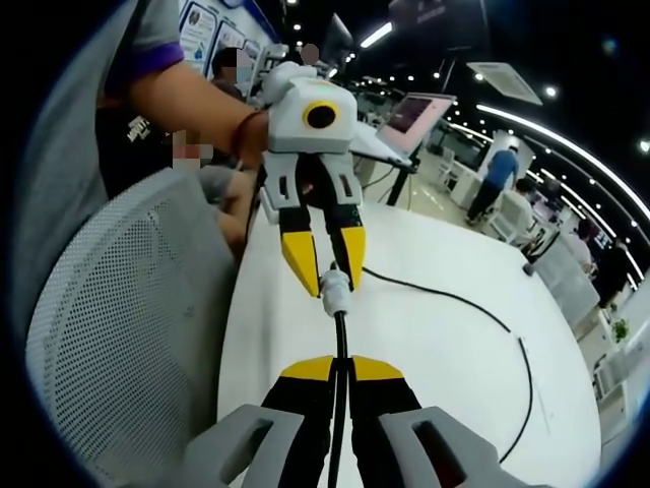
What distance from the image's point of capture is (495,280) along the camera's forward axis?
1.678ft

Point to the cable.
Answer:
(338,334)

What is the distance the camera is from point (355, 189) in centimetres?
20.6

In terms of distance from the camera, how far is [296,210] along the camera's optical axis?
18.0 centimetres

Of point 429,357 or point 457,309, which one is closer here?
point 429,357

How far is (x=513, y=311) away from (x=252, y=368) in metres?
0.620

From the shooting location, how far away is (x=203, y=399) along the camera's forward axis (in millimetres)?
163

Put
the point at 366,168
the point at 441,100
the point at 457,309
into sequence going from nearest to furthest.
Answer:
the point at 457,309 → the point at 441,100 → the point at 366,168

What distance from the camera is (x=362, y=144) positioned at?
22.03 inches

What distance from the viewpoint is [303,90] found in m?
0.138

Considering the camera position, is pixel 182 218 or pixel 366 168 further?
pixel 366 168

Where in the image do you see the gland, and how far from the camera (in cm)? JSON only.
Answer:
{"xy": [334, 286], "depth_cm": 15.3}

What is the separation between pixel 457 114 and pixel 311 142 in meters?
6.389

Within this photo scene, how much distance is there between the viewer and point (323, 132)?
17.4cm

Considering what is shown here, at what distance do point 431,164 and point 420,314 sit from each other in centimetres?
531.1

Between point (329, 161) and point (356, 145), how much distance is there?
15.24 inches

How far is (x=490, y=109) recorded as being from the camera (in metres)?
3.154

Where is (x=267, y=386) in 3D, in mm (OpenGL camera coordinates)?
(-72, -144, -193)

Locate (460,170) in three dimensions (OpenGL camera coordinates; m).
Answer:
(2.445, 1.626, -3.442)
